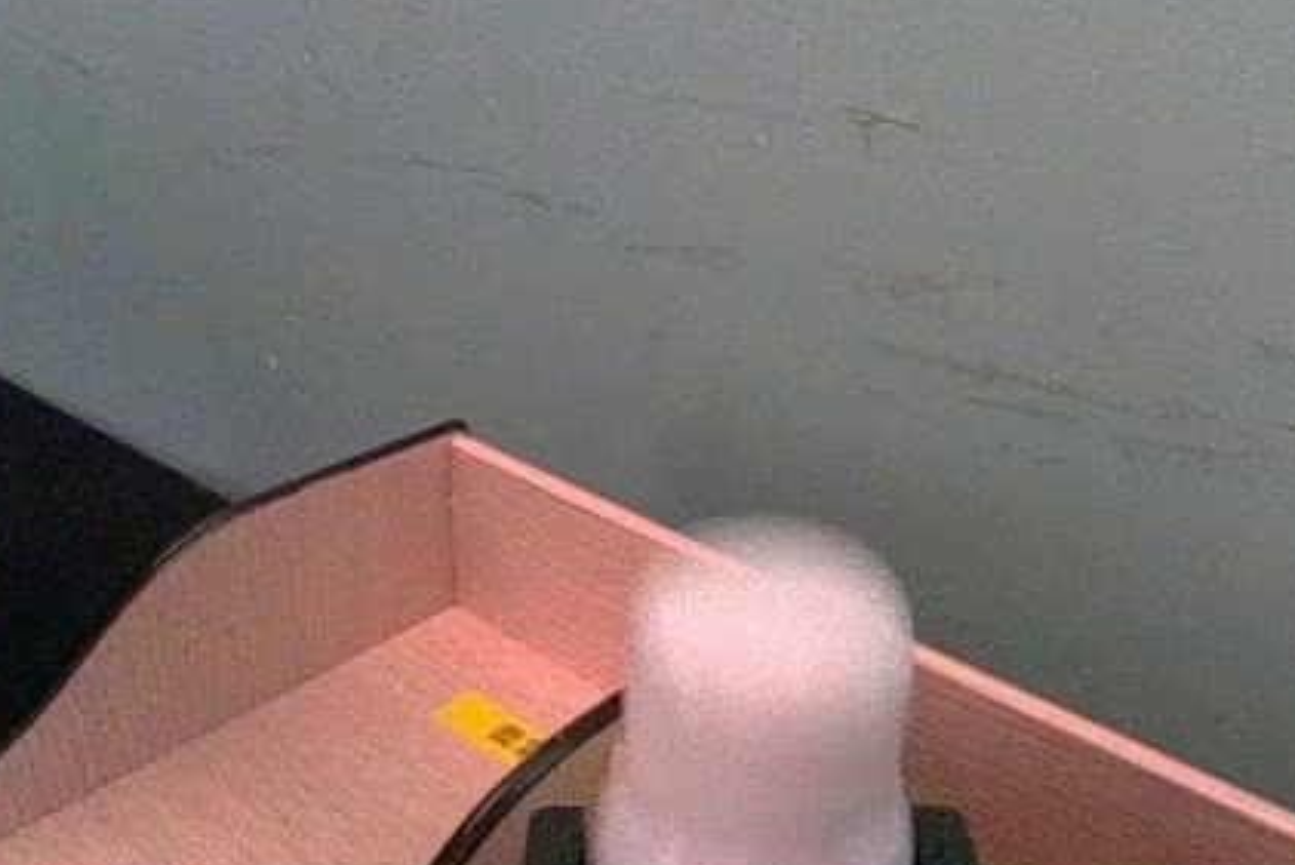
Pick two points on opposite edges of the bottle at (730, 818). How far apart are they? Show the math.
Actual size ≈ 3.8 cm
Opposite edges: (595, 817), (912, 821)
Size in the image = √((912 − 595)² + (821 − 817)²) = 317 px
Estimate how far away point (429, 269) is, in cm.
43.4
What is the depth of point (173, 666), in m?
0.280
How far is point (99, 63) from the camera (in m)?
0.514
